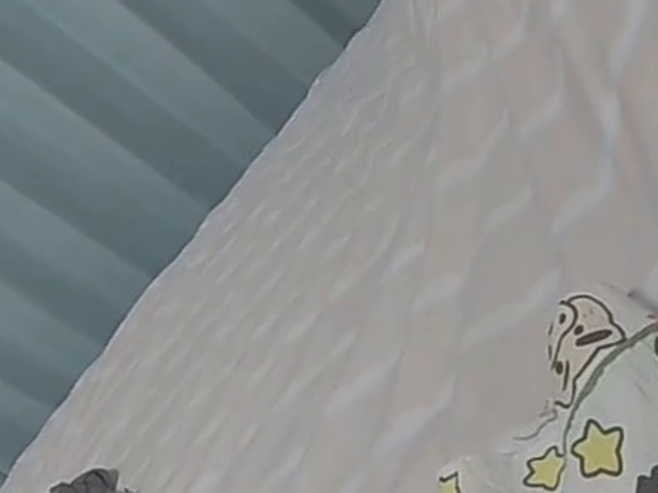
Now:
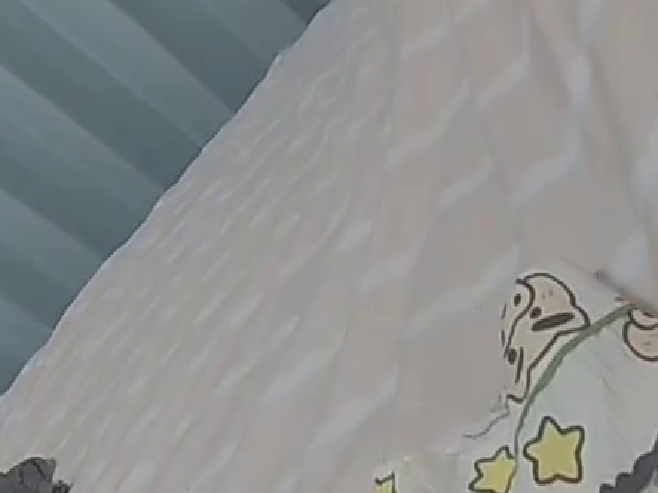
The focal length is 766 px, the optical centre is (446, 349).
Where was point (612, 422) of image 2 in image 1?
[647, 423]
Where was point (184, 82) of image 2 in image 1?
[220, 101]
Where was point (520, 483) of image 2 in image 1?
[569, 477]
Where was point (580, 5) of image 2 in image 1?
[609, 49]
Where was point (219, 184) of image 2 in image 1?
[265, 204]
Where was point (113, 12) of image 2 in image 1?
[152, 37]
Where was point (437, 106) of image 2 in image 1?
[479, 135]
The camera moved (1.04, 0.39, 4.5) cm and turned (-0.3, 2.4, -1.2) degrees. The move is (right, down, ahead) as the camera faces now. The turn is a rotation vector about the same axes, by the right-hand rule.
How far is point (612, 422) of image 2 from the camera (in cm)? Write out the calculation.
Match in image 1: (647, 423)
Lens distortion: small
Without the rotation = (647, 423) rotated by (0.3, -2.4, 1.2) degrees = (611, 422)
Parallax in x = 611 - 612 = -1 px, too small to triangulate
Depth ≈ 25.7 cm
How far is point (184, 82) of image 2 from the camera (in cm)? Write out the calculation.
Match in image 1: (220, 101)
Lens distortion: too large to triangulate
Depth ≈ 137.6 cm
